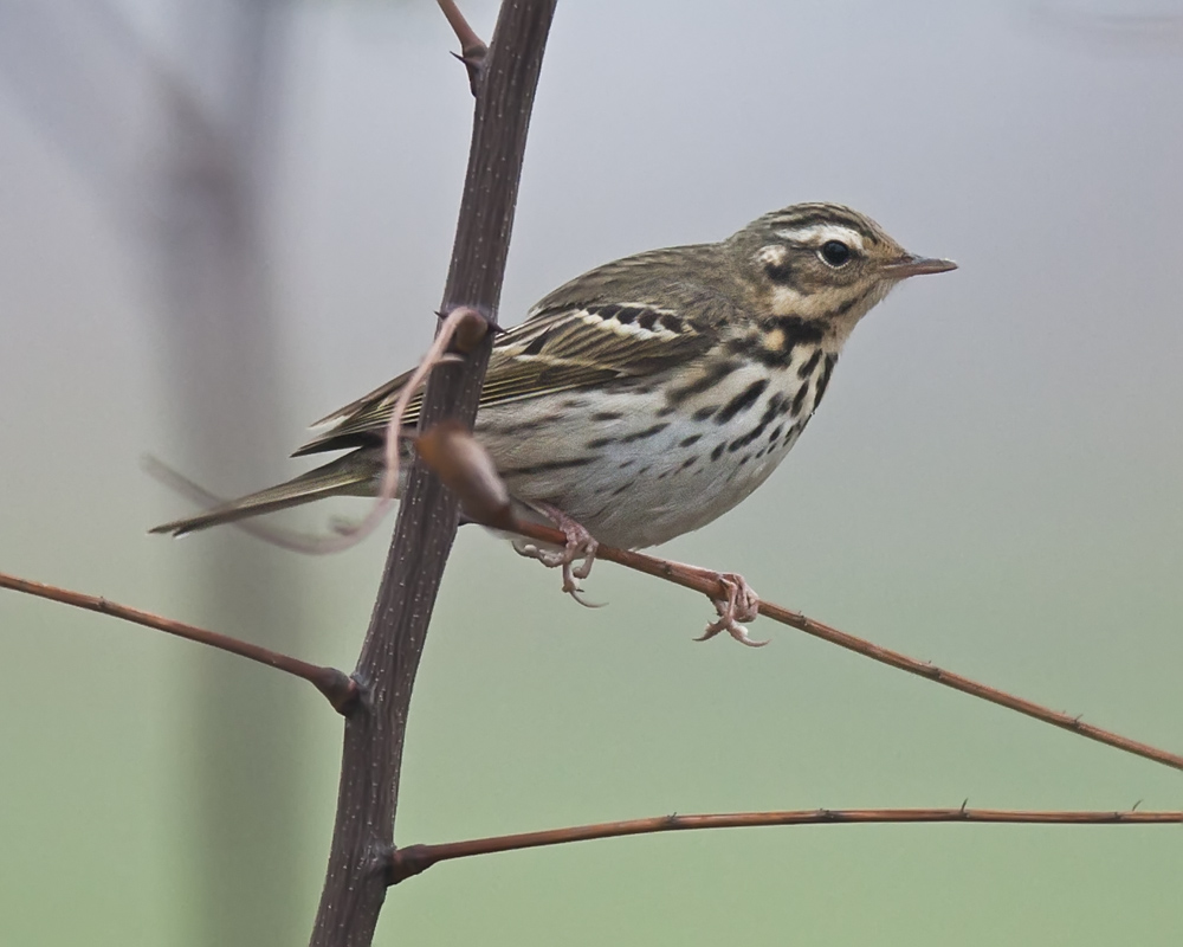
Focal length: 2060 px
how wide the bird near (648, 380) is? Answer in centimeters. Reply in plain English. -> From the image, the width of the bird near (648, 380) is estimated at 4.9 centimeters.
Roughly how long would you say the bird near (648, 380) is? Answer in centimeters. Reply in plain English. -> End to end, the bird near (648, 380) spans about 15.0 centimeters.
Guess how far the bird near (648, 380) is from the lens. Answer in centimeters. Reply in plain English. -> Relative to the camera, the bird near (648, 380) sits at a depth of 36.6 centimeters.
